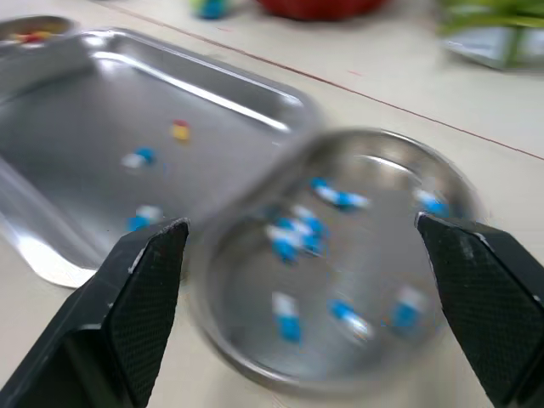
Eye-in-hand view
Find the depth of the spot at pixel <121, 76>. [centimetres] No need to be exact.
34 cm
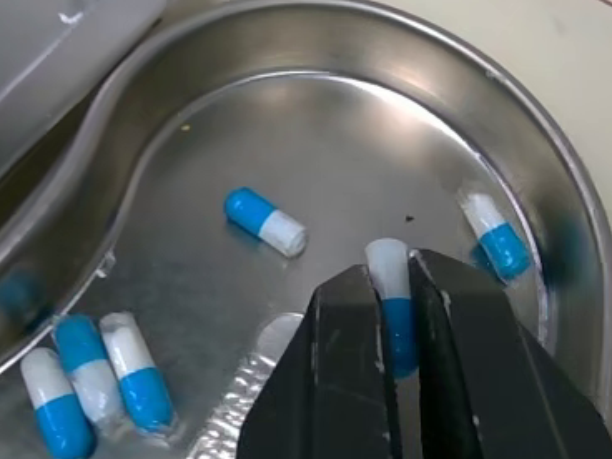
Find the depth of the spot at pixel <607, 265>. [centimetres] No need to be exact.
13 cm
